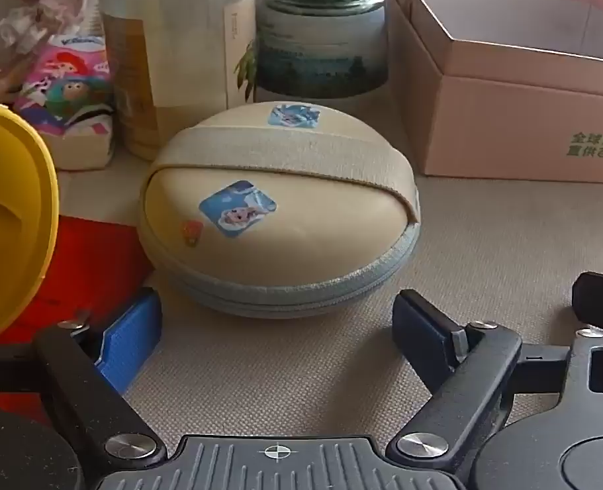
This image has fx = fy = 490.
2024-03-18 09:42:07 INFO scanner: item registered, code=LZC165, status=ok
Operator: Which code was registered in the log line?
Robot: LZC165
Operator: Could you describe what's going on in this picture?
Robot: A black gripper with blue pads is open in front of a cream oval case with stickers, which rests on a light fabric-like surface. Behind it are some containers, a colorful cartoon-printed pack and a pink box. Something yellow and something red are at the left edge.
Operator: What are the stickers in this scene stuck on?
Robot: The cream oval case
Operator: I want the one farther from the camera, pixel 261,113 or the cartoon tissue pack @ 71,106. Reply in plain English.
Robot: Looking at pixel 261,113 and the cartoon tissue pack @ 71,106, the one further back is the cartoon tissue pack @ 71,106.
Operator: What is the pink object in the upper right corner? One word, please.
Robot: Box
